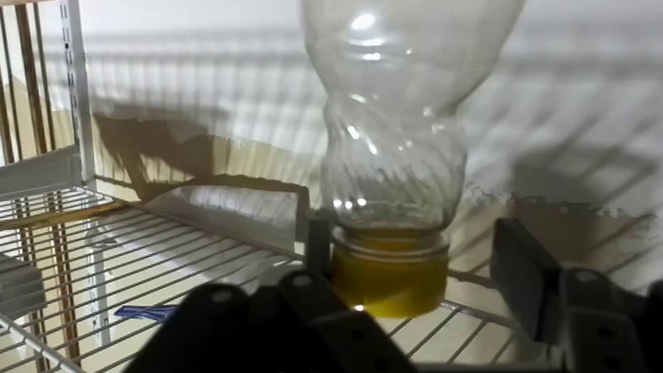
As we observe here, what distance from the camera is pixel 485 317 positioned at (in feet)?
1.420

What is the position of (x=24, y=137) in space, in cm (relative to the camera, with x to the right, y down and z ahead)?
(-55.9, -9.0, 93.1)

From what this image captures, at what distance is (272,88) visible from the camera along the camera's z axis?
0.555 m

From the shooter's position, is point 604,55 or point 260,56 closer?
point 604,55

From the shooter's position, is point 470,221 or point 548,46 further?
point 470,221

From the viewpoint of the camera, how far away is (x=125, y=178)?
754mm

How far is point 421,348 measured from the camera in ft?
1.543

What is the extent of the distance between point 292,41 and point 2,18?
2.187ft

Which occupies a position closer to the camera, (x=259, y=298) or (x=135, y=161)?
(x=259, y=298)

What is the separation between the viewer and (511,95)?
406 mm

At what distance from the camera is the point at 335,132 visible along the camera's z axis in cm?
15.4

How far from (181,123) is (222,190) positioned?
0.121 meters

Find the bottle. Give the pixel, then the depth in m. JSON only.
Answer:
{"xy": [404, 67], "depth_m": 0.140}

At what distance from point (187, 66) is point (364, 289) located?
54.6 cm

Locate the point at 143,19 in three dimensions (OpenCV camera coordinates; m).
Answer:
(-0.243, -0.216, 0.661)

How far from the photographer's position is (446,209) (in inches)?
6.04

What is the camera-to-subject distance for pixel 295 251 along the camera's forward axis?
0.550 meters

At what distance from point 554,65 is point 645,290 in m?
0.172
